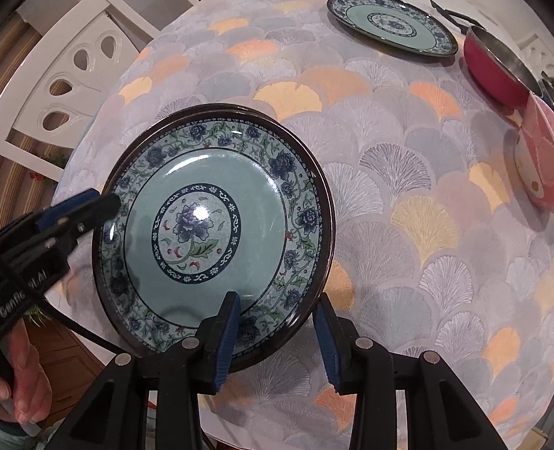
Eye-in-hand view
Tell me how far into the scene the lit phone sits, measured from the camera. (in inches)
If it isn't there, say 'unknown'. unknown
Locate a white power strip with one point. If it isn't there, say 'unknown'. unknown
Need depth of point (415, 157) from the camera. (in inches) I'd say 5.8 in.
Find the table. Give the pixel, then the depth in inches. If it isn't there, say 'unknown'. (401, 207), 5.6 in
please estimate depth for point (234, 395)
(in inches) About 5.1 in.
